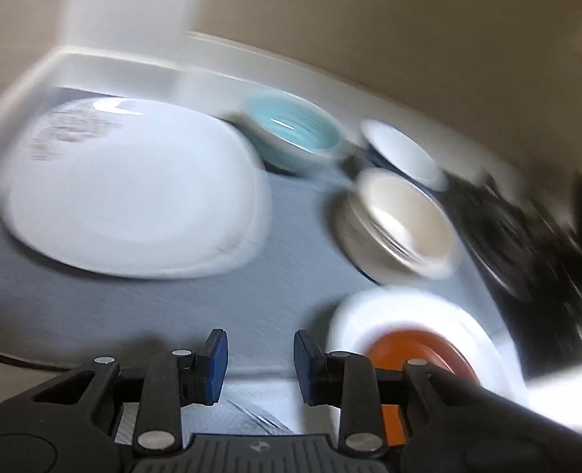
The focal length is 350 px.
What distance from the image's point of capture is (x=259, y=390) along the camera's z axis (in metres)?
0.217

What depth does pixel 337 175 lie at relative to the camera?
0.429 m

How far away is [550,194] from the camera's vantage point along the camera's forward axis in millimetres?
868

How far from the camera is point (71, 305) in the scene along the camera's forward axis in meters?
0.197

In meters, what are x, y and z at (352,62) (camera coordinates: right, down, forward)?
(0.108, -0.295, 0.543)

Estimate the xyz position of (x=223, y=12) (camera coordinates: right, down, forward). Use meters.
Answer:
(-0.095, -0.340, 0.449)

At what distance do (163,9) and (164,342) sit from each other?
13.47 inches

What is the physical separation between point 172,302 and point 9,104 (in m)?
0.232

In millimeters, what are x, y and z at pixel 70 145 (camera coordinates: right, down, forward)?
(-200, -86, 270)

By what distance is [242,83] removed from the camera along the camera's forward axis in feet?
1.698

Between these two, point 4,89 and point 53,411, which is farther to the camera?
point 4,89

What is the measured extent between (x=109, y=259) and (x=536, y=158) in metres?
0.970

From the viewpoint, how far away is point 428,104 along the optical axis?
0.621 meters

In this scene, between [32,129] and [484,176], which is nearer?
[32,129]

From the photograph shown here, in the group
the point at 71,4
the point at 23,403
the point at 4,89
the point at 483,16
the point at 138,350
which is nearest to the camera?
the point at 23,403

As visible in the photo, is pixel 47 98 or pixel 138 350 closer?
pixel 138 350

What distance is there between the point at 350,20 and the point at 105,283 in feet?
1.688

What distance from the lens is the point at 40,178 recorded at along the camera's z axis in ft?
0.739

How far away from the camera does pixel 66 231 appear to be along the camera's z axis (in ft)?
0.678

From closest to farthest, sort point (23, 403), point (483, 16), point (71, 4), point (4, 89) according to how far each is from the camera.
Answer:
point (23, 403) < point (4, 89) < point (71, 4) < point (483, 16)

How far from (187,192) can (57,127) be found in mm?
146

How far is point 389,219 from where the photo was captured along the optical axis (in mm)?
405

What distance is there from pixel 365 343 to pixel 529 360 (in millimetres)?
287
